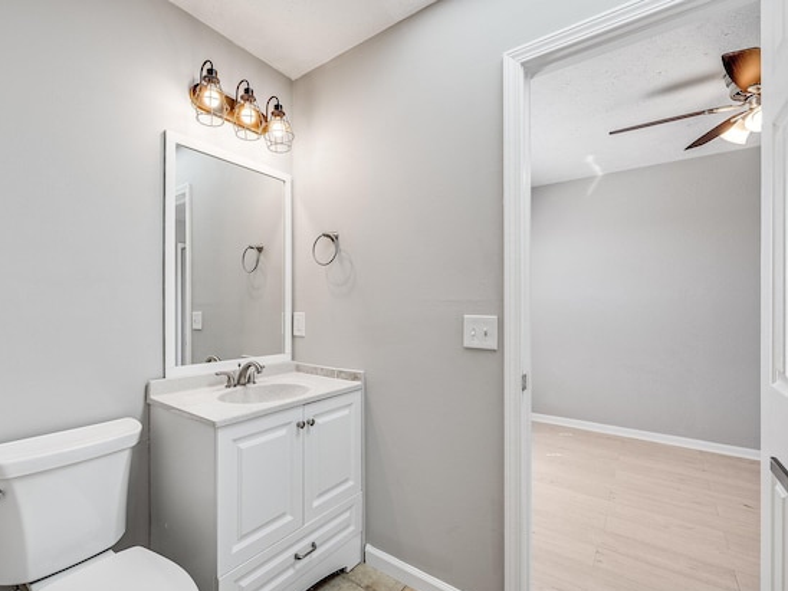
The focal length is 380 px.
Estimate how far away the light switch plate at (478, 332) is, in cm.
146.0
